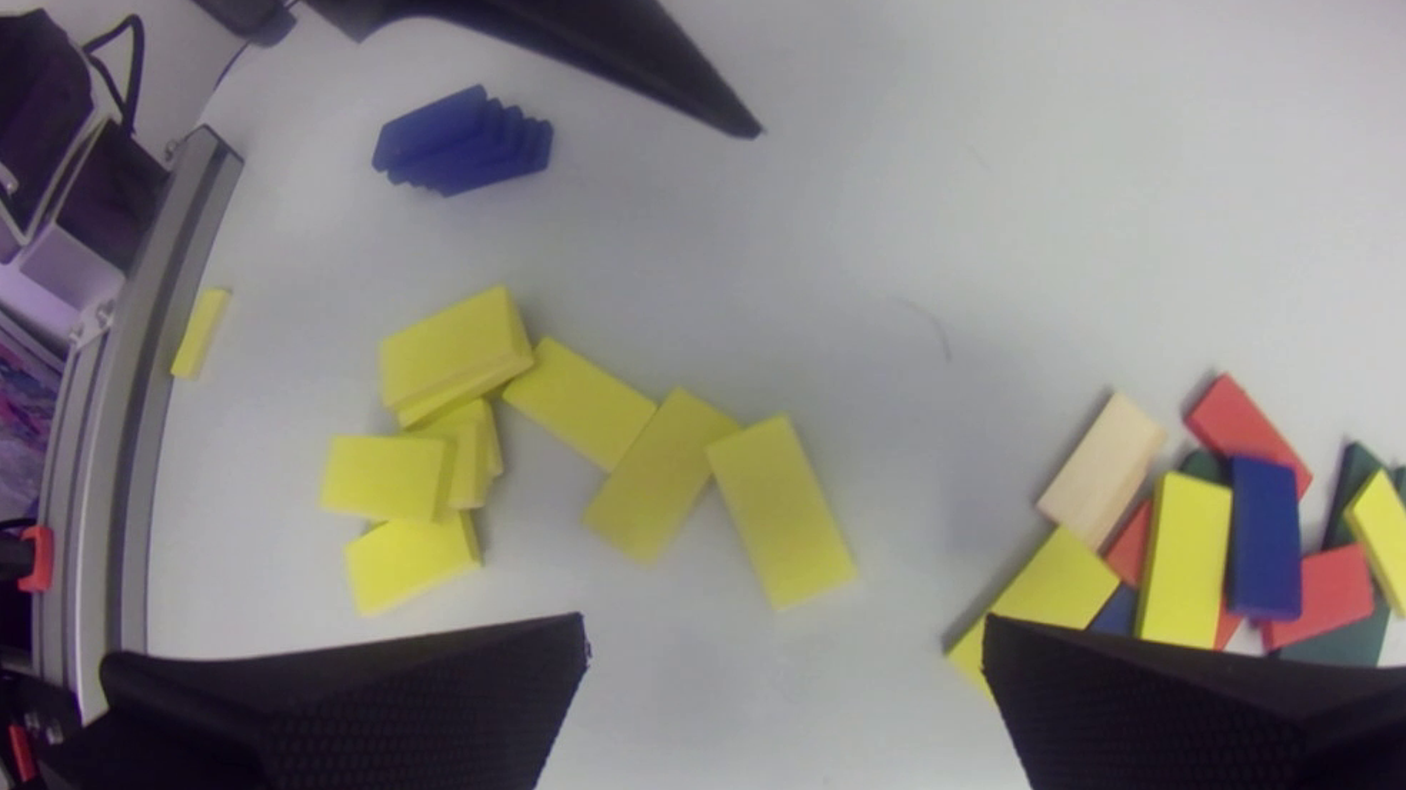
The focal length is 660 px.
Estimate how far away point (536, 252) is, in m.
0.185
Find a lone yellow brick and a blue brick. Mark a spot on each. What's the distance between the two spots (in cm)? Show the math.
Lone yellow brick: pixel (778, 512), depth ≈ 15.0 cm
Blue brick: pixel (1263, 537), depth ≈ 12.9 cm
Gap across the image ≈ 11.9 cm
Depth gap = 15.0 - 12.9 = 2.1 cm
Straight-line distance = sqrt(gap across the image^2 + depth gap^2) = sqrt(11.9^2 + 2.1^2) = 12.1 cm
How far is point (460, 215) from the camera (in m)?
0.193
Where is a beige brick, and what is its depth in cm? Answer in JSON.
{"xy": [1103, 470], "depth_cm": 14.9}
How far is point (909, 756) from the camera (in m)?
0.138
